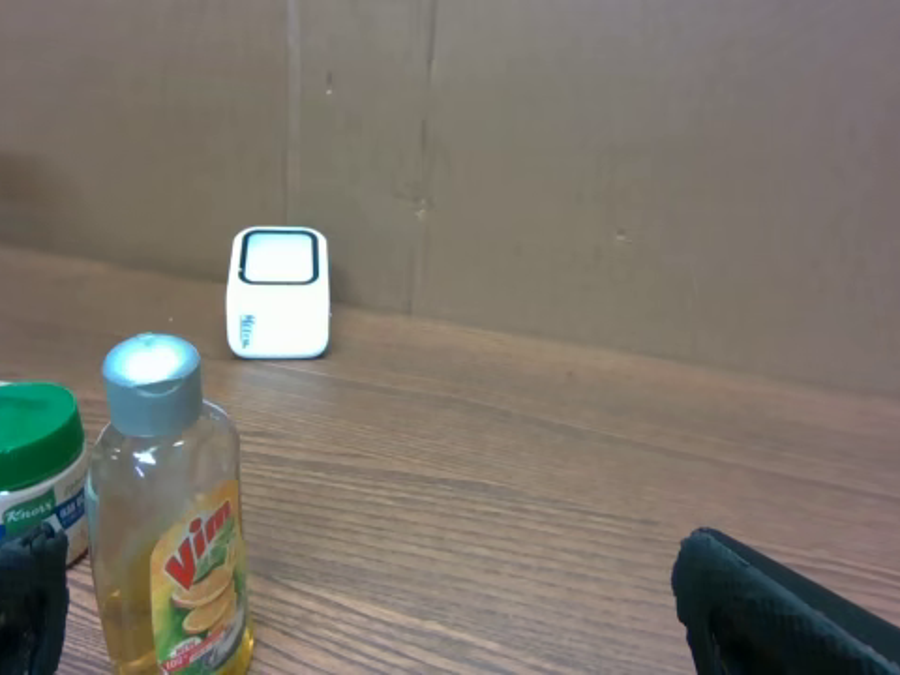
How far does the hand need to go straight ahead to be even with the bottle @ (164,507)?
0.096 m.

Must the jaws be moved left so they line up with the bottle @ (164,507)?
Yes.

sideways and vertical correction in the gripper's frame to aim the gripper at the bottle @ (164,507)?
Left 0.079 m / down 0.072 m.

